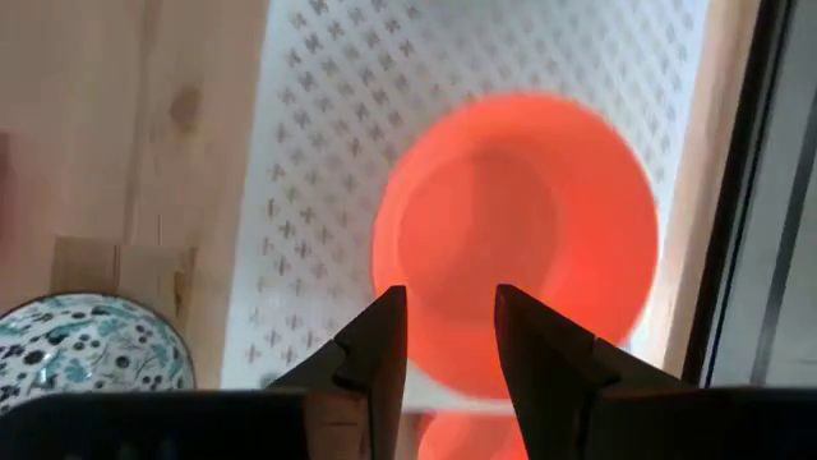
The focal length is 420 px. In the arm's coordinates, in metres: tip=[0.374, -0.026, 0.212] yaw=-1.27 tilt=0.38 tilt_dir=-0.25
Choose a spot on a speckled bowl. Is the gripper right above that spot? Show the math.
Speckled bowl: at (86, 343)
Where the gripper would land: (403, 264)
Gap right in the picture ~ -0.195 m
Gap up in the picture ~ -0.065 m
Picture right, in the arm's axes = (cos(yaw), sin(yaw)) = (cos(-1.27), sin(-1.27)) = (0.296, -0.955)
Picture up, in the arm's axes = (-sin(yaw), cos(yaw)) = (0.955, 0.296)
Move = gap right * picture right + gap up * picture up = -0.195 * (0.296, -0.955) + (-0.065) * (0.955, 0.296) = (-0.120, 0.167) m
Target = tip + move = (0.374, -0.026) + (-0.120, 0.167) = (0.254, 0.141) m
Distance to move = sqrt((-0.120)**2 + 0.167**2) = 0.206 m
Lined up (within 0.02 m)? 0.206 >= 0.02, so no
